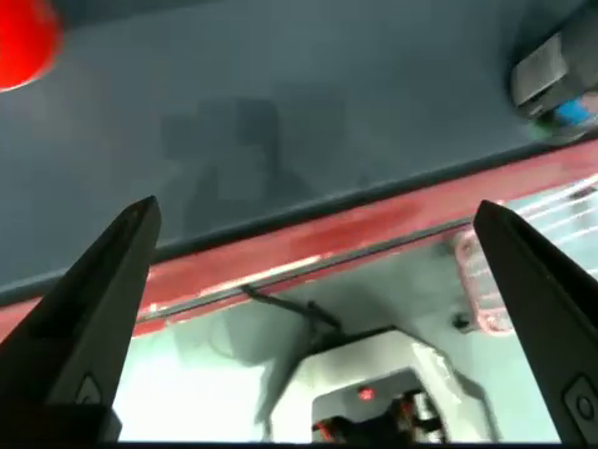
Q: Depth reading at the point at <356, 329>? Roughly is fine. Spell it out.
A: One hundred eighteen centimetres
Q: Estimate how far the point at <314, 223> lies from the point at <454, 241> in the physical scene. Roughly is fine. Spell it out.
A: One hundred five centimetres
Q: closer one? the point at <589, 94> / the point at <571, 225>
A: The point at <589, 94>
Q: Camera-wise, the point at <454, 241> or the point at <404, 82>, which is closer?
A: The point at <404, 82>
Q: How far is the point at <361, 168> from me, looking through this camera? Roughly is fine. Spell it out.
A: Twenty-four centimetres
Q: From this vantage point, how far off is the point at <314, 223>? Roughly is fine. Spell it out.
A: Twenty-three centimetres
